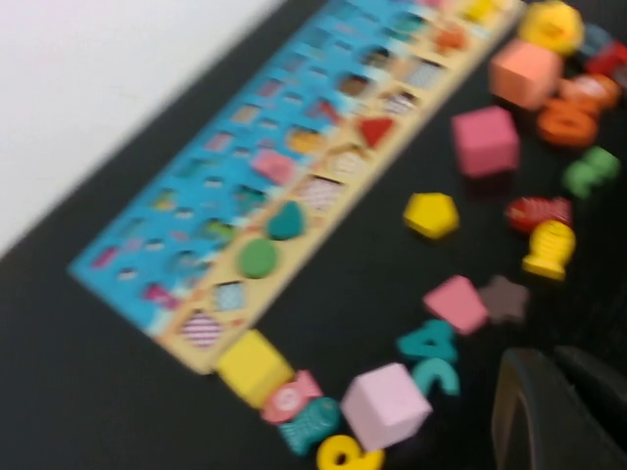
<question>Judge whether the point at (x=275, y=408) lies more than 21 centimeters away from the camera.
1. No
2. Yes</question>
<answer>2</answer>
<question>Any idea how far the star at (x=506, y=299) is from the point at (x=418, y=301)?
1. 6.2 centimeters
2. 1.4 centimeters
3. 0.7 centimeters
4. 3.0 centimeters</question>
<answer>1</answer>
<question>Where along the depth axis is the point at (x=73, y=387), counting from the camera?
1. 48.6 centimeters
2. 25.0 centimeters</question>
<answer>1</answer>
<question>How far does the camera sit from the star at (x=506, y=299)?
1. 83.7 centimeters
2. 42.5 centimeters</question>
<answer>2</answer>
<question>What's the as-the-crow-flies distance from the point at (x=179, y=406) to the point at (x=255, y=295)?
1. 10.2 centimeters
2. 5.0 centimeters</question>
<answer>1</answer>
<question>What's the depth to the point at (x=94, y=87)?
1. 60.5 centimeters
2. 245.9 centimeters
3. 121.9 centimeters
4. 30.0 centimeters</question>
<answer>1</answer>
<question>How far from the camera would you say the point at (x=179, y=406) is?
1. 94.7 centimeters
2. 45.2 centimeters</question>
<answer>2</answer>
